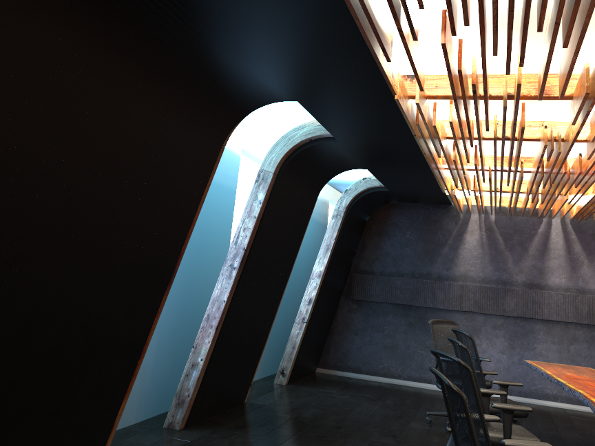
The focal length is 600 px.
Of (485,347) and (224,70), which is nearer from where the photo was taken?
(224,70)

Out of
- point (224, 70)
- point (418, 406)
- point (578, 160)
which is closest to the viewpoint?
point (224, 70)

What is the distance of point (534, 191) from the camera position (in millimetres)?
7985

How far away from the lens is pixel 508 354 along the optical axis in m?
10.3

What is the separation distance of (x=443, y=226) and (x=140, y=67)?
26.0ft

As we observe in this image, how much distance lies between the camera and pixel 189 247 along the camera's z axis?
7361mm

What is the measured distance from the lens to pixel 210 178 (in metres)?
5.26

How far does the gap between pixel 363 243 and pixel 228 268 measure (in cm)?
502

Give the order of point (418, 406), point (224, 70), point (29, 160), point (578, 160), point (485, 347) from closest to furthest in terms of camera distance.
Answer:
point (29, 160), point (224, 70), point (578, 160), point (418, 406), point (485, 347)

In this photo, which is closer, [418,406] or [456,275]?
[418,406]

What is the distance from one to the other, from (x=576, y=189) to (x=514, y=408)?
3704 millimetres

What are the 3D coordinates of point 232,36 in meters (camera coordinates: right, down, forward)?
(-0.42, -1.18, 3.73)

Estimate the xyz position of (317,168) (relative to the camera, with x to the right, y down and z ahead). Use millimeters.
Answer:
(239, -656, 7362)

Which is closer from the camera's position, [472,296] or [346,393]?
[346,393]

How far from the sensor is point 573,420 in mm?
9046

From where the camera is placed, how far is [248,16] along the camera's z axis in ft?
11.1

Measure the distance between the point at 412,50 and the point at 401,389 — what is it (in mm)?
7765

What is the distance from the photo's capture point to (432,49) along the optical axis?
492 cm

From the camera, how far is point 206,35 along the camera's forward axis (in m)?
3.73

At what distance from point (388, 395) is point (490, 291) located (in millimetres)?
2476

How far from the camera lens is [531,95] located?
446cm

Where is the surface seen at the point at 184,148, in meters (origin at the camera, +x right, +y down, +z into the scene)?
(-0.87, -0.58, 4.67)

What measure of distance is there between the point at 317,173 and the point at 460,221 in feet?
13.6
